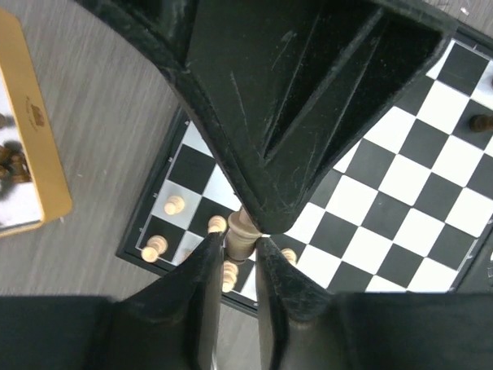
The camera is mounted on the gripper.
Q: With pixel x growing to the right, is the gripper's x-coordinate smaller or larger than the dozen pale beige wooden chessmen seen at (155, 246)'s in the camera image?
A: Larger.
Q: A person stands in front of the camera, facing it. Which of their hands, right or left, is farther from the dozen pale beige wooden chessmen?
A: Left.
